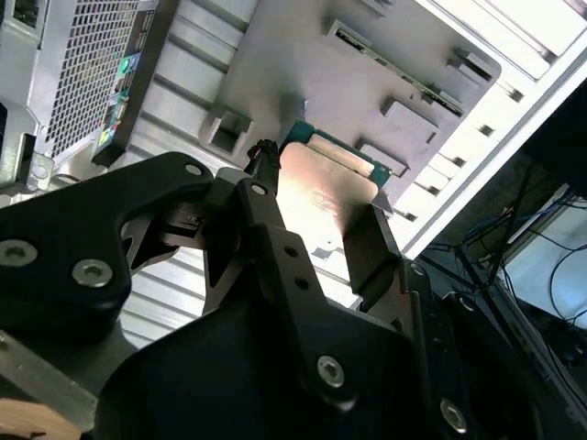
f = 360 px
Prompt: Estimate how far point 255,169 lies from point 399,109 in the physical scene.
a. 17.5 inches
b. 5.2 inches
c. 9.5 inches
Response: c

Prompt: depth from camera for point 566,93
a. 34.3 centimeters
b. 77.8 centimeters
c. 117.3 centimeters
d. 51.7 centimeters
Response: a

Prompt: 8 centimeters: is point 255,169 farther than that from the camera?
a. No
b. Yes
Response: b

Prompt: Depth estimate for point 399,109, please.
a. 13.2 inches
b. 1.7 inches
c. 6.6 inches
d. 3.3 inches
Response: a

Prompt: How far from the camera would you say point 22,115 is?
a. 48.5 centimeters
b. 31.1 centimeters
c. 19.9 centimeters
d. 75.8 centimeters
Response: c

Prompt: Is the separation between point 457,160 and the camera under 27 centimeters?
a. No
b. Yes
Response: a

